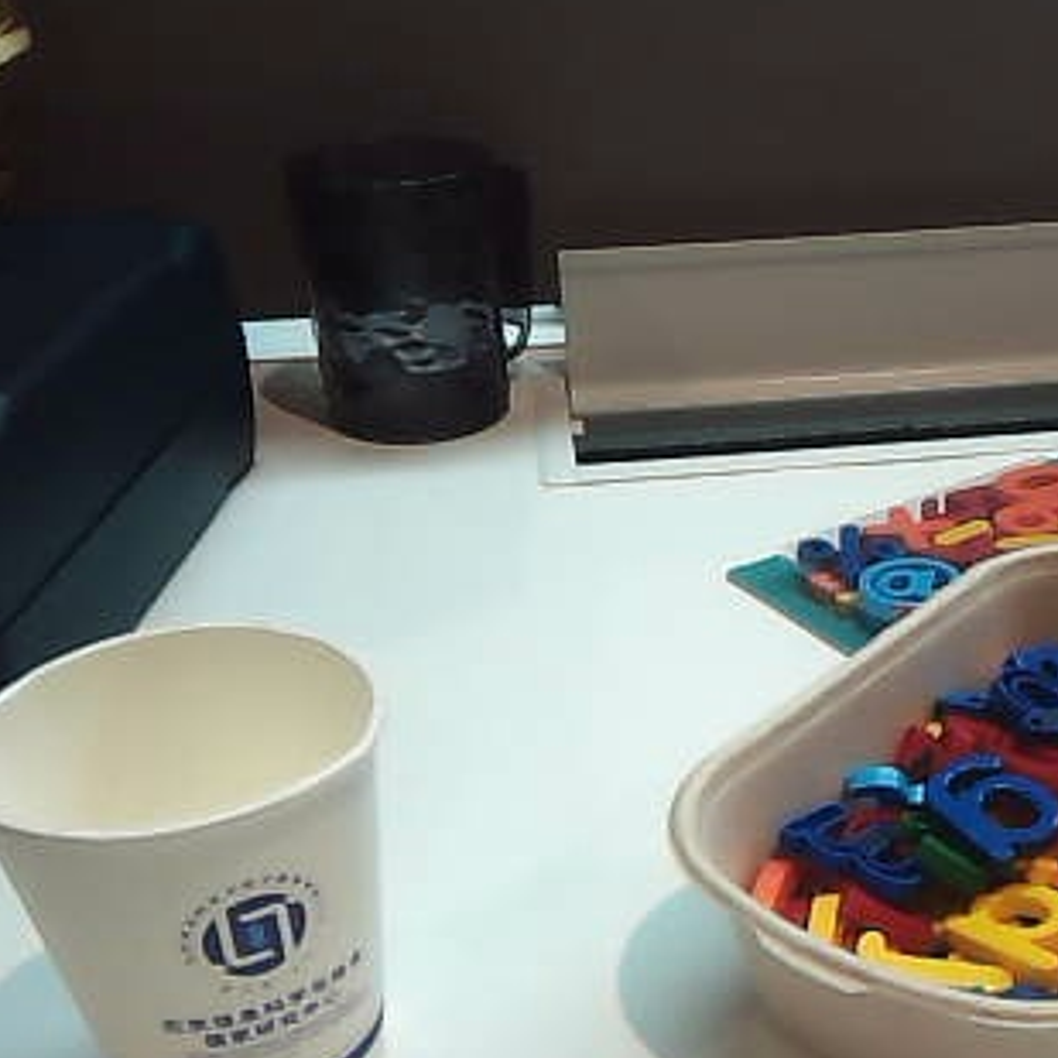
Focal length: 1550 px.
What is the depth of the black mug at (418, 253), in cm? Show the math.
Real size ≈ 11.7 cm
Opposite edges: (399, 138), (449, 435)
Size in pixels = √((449 - 399)² + (435 - 138)²) = 301 px
Depth = focal length · real size / size in pixels = 1550 · 11.7 / 301 = 60.2 cm
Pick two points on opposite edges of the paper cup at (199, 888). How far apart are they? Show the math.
Real size ≈ 6.2 cm
Opposite edges: (20, 891), (379, 886)
Size in pixels = √((379 - 20)² + (891 - 886)²) = 359 px
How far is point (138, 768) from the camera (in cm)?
31.4
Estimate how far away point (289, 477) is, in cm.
59.2
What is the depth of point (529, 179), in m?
0.646
